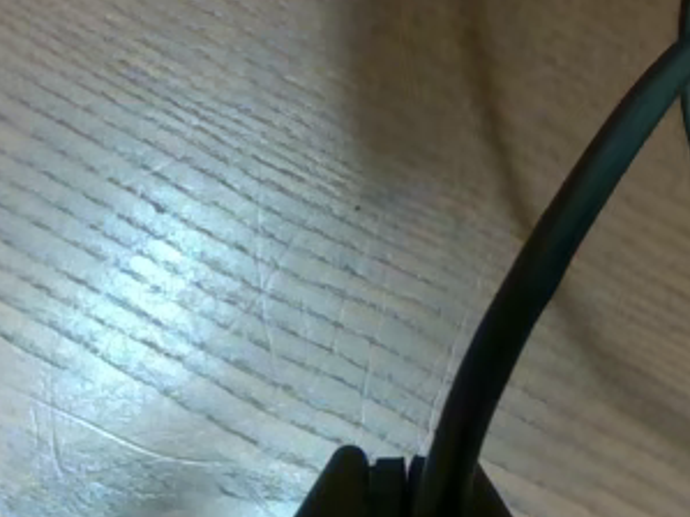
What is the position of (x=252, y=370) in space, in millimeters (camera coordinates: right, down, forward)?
(-22, 27, 189)

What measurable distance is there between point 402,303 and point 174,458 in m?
0.071

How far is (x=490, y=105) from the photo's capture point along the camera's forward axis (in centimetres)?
16.7

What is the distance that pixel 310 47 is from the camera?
0.164 m

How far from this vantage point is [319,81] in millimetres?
167

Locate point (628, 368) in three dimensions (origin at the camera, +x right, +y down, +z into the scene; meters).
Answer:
(0.073, 0.028, 0.188)

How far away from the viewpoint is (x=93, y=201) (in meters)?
0.176

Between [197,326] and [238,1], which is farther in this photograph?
[197,326]

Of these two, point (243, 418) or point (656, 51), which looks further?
point (243, 418)

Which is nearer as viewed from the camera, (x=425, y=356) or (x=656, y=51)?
(x=656, y=51)

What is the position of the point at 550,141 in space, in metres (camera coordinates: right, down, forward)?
(0.048, -0.027, 0.170)

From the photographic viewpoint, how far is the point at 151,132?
6.73 inches

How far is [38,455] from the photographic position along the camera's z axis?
7.79 inches

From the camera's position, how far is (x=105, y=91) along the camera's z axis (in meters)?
0.168

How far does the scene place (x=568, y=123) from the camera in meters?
0.168

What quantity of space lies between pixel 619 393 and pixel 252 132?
113 mm

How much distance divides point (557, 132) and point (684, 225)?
0.131 ft

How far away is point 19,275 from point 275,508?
0.087m

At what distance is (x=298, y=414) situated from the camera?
7.60 inches

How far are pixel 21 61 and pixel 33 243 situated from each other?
0.136 ft

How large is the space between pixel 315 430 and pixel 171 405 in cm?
3.6
